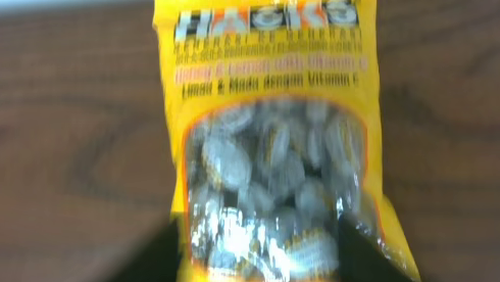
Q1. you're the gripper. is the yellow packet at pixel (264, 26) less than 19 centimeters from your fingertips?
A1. Yes.

